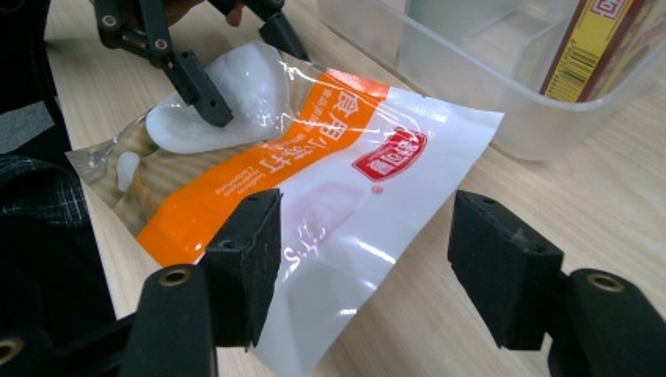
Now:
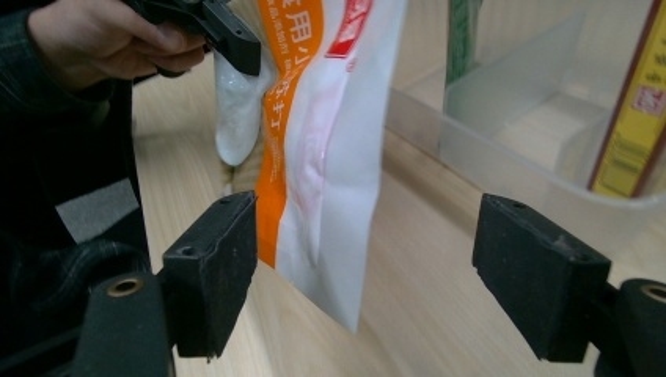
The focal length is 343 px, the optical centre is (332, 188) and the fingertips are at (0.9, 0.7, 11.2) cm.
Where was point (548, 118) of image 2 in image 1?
[504, 36]
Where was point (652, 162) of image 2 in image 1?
[598, 73]
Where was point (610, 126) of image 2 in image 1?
[567, 31]
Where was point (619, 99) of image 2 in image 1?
[580, 3]
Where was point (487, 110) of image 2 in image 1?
[448, 20]
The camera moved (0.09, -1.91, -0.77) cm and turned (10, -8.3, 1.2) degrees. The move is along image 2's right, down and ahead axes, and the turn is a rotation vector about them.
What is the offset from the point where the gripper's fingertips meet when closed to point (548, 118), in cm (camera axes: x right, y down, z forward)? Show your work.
Same point in image 1: (504, 36)
Lens distortion: small
Without the rotation = (504, 36) rotated by (-10, 8.3, -1.2) degrees = (555, 90)
Parallax in y = 90 - 118 = -28 px
Pixels from centre = 90 - 188 = -98 px
Depth = (focal length * move down - pixels from centre * move ahead) / parallax = (343 * (-1.91) - (-98) * (-0.77)) / (-28) = (-655.13 - 75.46) / (-28) = -730.59 / (-28) = 26.1 cm
Right of the camera: about 16.7 cm
Down from the camera: about -5.4 cm
From the fingertips = (right, down, depth) - fingertips = (16.7, -5.4, 26.1) - (0.9, 0.7, 11.2) = (15.8, -6.1, 14.9) cm
Would the fingertips close on that exact spot? no
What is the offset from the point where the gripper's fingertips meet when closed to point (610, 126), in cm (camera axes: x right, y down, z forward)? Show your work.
Same point in image 1: (567, 31)
Lens distortion: small
Without the rotation = (567, 31) rotated by (-10, 8.3, -1.2) degrees = (626, 80)
Parallax in y = 80 - 126 = -46 px
Pixels from centre = 80 - 188 = -108 px
Depth = (focal length * move down - pixels from centre * move ahead) / parallax = (343 * (-1.91) - (-108) * (-0.77)) / (-46) = (-655.13 - 83.16) / (-46) = -738.29 / (-46) = 16.0 cm
Right of the camera = (x - centre x) * depth / focal length = (610 - 332) * 16.0 / 343 = 13.0 cm
Down from the camera = (y - centre y) * depth / focal length = (126 - 188) * 16.0 / 343 = -2.9 cm
From the fingertips = (right, down, depth) - fingertips = (13.0, -2.9, 16.0) - (0.9, 0.7, 11.2) = (12.1, -3.6, 4.8) cm
Would the fingertips close on that exact spot? no
